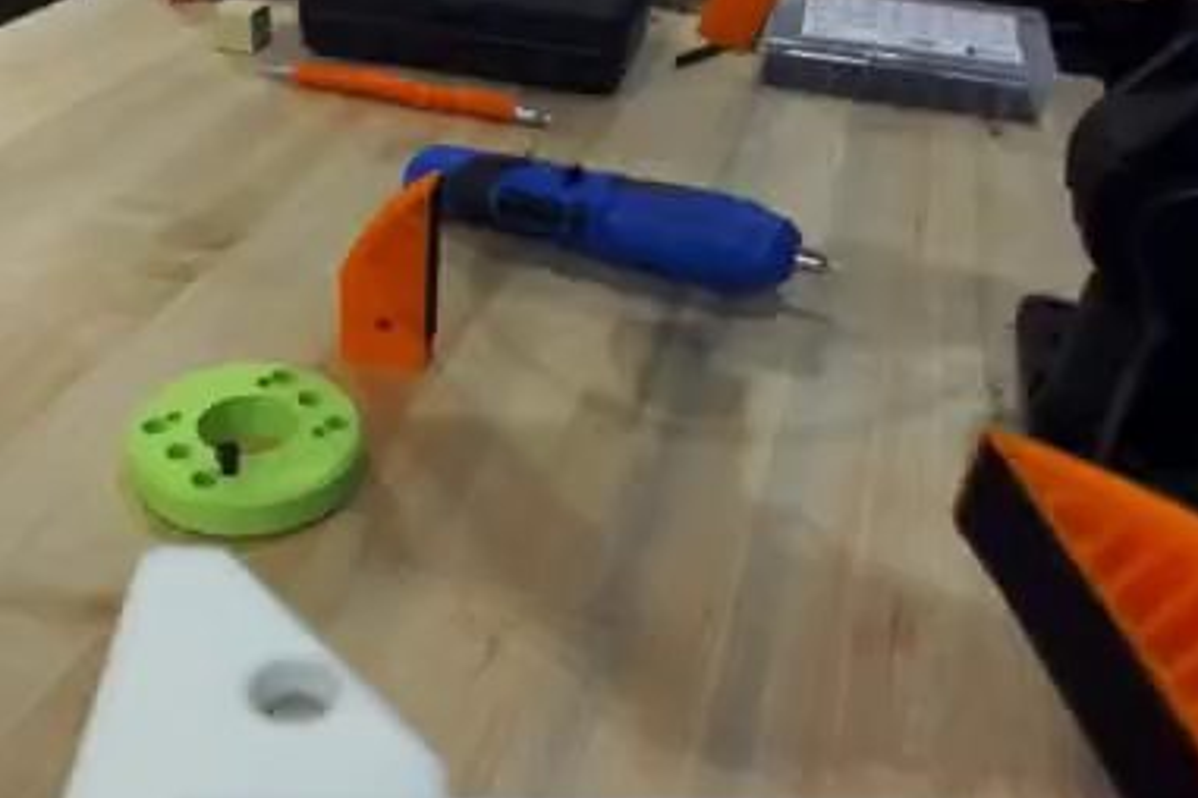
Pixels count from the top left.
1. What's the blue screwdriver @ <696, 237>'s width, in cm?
4.2 centimetres
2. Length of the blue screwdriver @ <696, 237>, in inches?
8.8 inches
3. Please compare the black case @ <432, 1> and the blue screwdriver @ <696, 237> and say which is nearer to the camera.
the blue screwdriver
